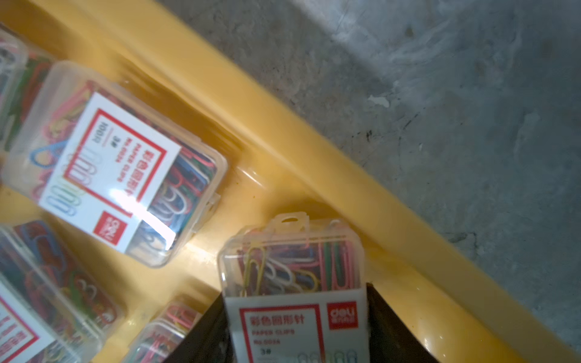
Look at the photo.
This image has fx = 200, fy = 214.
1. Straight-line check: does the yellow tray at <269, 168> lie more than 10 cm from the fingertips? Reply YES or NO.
NO
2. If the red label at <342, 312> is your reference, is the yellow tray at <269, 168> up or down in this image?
Up
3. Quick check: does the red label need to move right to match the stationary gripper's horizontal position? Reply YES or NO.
NO
